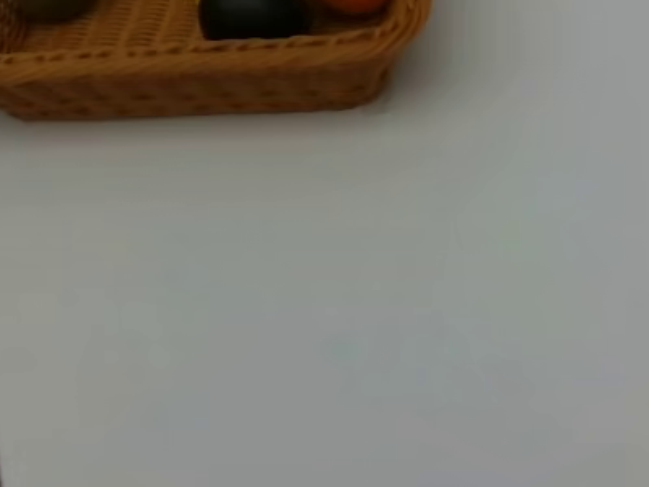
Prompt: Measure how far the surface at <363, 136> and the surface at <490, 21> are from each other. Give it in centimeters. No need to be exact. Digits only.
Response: 12

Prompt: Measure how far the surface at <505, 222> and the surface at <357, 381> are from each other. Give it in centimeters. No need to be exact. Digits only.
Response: 11

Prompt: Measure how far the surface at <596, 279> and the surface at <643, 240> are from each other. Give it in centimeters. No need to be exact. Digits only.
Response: 3

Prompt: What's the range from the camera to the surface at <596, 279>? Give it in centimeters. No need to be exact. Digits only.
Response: 46

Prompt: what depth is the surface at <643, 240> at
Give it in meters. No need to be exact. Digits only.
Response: 0.47

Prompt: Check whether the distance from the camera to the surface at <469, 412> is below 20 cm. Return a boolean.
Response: False

